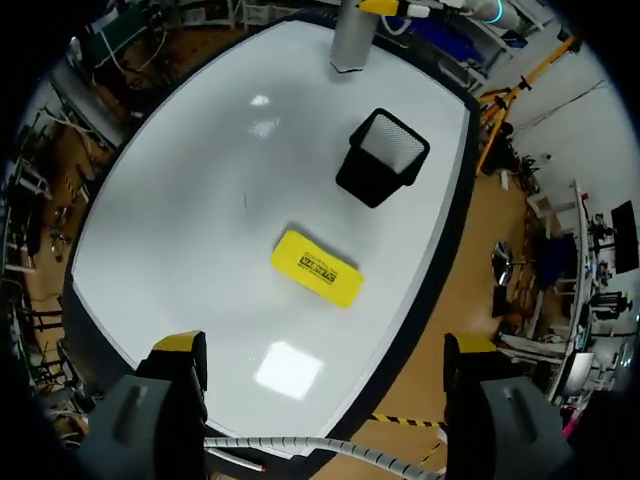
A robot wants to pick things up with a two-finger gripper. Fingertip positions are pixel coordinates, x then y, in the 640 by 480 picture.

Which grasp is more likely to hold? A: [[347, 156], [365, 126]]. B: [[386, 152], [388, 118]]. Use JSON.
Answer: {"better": "B", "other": "too_narrow"}

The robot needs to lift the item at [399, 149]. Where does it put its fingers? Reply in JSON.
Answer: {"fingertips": [[340, 149], [407, 190]]}

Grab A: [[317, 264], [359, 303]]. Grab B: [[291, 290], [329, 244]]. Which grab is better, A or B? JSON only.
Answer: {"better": "B", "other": "finger_hits_object"}

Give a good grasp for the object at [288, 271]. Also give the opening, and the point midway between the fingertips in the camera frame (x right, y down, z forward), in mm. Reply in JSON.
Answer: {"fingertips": [[301, 293], [330, 247]], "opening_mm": 68, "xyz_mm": [-12, 32, 262]}

